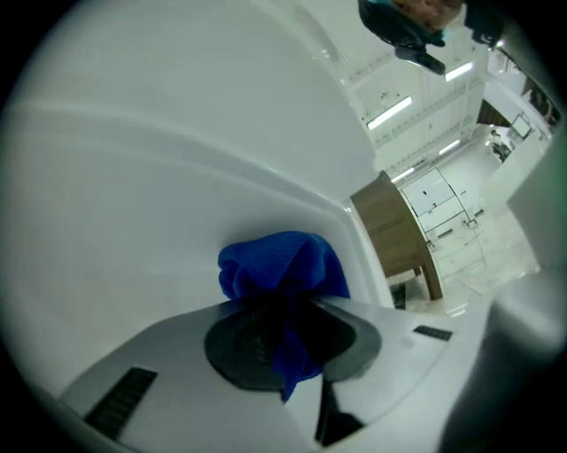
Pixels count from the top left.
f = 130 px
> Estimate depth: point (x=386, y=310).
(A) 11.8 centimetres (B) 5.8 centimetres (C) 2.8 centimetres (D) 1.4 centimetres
B
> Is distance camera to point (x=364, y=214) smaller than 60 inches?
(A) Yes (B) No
A
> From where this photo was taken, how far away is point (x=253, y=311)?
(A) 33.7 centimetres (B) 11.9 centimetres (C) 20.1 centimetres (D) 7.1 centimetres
D
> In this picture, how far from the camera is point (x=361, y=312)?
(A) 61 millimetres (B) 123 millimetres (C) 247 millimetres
A
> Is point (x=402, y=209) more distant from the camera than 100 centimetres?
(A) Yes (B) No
B
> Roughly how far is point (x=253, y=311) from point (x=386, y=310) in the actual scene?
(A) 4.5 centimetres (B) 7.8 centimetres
B
